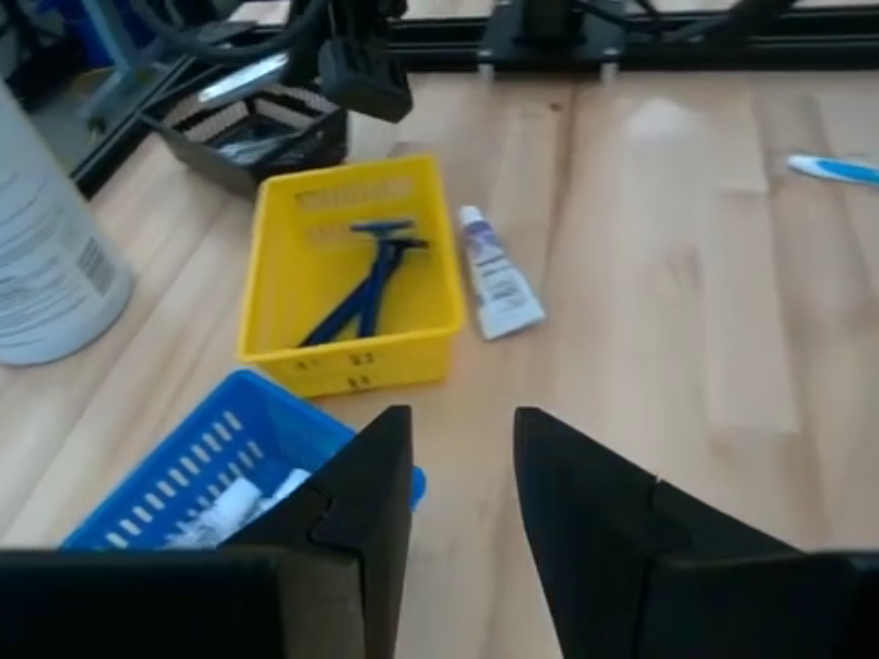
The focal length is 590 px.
Q1. How far must I translate sideways so my jaws align with the white tube at (510, 310)? Answer in a sentence.
A1. The lateral shift required before the jaws line up with the white tube at (510, 310) is 1.8 inches right.

Q2. How deep is the yellow bin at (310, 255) relative to the fingertips, in the gripper's pointing direction? Answer in a sentence.
A2. Moving straight along its axis, the tool tip reaches the level of the yellow bin after 12.0 inches.

Q3. Along the viewing direction, how far away is the white tube at (510, 310)? Answer in a sentence.
A3. From where the picture was taken, the white tube at (510, 310) is about 13.7 inches away.

Q4. What lateral offset separates the yellow bin from the gripper's fingertips? Answer in a sentence.
A4. Seen from the wrist camera, the yellow bin is offset from the fingertips by 3.2 inches left.

